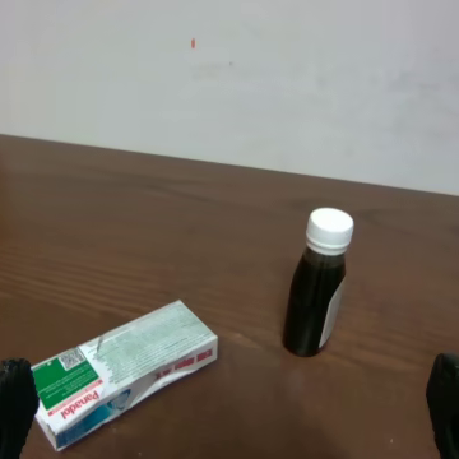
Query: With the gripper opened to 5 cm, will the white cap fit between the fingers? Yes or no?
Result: Yes.
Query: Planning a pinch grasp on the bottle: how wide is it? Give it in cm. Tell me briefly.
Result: Somewhere near 3.4 cm.
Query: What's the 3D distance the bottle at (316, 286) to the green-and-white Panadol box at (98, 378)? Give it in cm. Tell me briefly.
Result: approx 15.4 cm
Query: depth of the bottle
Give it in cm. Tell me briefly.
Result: That's 28.7 cm.
